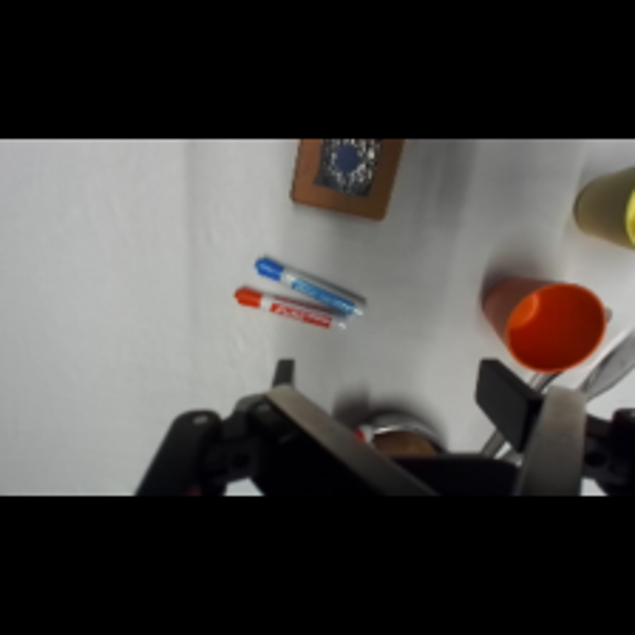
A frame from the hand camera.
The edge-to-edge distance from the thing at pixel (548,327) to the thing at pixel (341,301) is 12.0 centimetres.
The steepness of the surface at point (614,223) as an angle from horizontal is 80 deg.
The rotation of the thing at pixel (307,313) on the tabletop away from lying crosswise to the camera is 16 deg.
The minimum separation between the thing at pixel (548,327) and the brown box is 13.3 centimetres.
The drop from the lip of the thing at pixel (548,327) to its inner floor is 7.4 centimetres.
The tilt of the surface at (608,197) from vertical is 9 deg.
